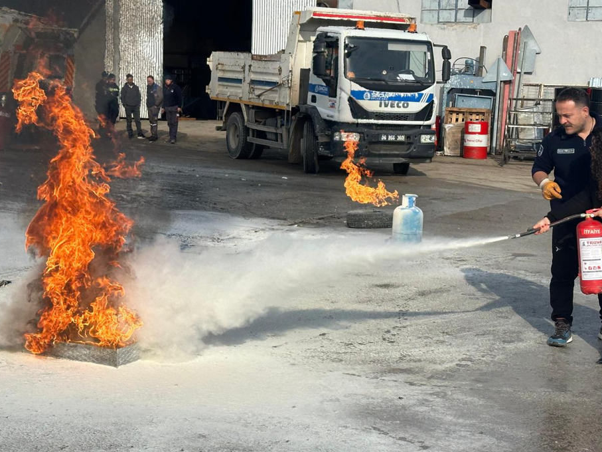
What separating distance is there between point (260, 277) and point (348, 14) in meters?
11.3

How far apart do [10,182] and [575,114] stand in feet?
29.4

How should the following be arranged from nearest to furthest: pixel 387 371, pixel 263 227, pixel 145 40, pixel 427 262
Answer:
pixel 387 371, pixel 427 262, pixel 263 227, pixel 145 40

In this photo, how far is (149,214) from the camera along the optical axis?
11.9 metres

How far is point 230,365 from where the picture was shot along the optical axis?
5.50 meters

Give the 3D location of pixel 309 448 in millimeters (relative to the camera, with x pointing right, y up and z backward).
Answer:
(43, -1117, -4234)

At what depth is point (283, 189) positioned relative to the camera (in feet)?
49.8

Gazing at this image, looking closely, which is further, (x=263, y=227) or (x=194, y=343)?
(x=263, y=227)

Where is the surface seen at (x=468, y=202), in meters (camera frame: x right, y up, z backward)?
(2.91, 0.41, -14.71)

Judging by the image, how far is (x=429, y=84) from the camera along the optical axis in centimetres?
1733

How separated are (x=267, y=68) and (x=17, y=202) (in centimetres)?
822

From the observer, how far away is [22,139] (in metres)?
7.45

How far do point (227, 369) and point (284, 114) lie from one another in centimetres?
1374

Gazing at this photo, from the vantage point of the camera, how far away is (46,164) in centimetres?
571

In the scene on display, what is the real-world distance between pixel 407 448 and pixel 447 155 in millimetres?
19712

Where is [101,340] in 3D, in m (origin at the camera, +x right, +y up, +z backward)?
(-1.31, -0.75, -5.47)

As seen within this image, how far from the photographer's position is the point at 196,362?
552cm

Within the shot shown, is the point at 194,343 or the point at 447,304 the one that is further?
the point at 447,304

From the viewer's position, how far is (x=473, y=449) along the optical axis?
432 centimetres

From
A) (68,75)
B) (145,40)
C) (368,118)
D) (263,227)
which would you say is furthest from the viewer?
(145,40)

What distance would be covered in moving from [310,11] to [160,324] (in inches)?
504

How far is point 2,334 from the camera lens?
18.5 ft

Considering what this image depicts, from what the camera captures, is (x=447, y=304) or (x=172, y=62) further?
(x=172, y=62)
